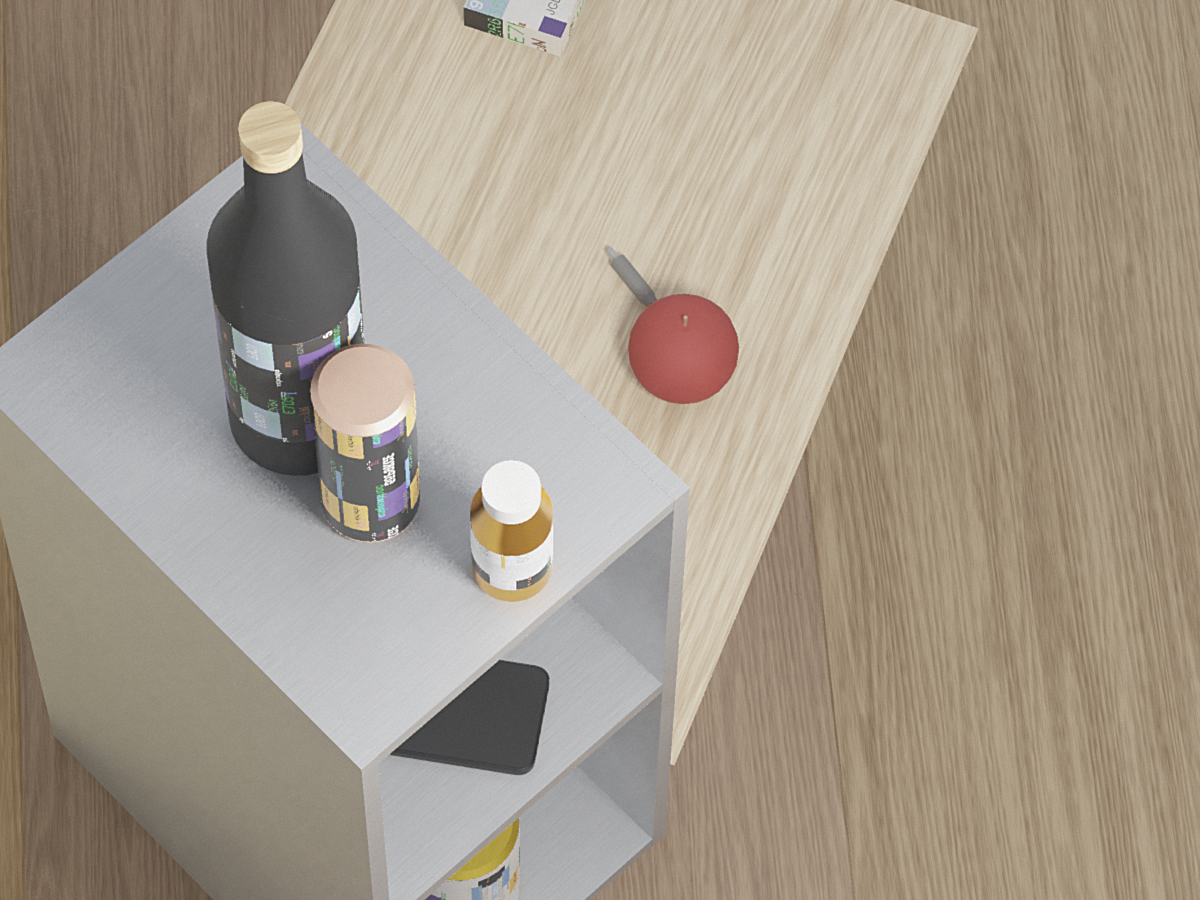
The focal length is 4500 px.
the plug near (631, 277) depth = 3.03 m.
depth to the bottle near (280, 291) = 2.24 m.
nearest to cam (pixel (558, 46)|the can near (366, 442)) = The can near (366, 442).
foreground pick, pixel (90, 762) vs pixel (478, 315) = Pixel (478, 315).
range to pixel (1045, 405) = 3.72 m.
